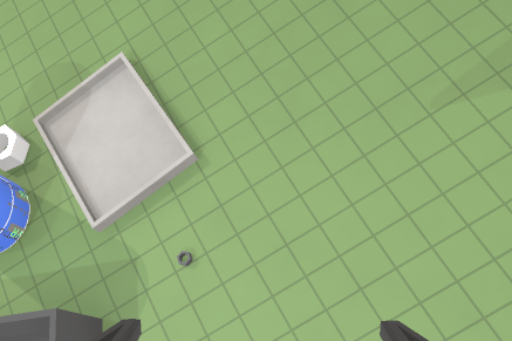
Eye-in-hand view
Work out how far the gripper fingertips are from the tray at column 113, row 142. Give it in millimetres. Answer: About 304 millimetres.
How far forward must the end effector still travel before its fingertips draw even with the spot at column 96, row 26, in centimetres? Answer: About 34.8 centimetres.
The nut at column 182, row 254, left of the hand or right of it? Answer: Left.
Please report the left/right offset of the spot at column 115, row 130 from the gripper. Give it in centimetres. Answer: 12.1 centimetres to the left.
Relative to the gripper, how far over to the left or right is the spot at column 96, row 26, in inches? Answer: 6.0 inches to the left.
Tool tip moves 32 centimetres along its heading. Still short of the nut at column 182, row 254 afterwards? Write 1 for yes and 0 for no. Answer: 0
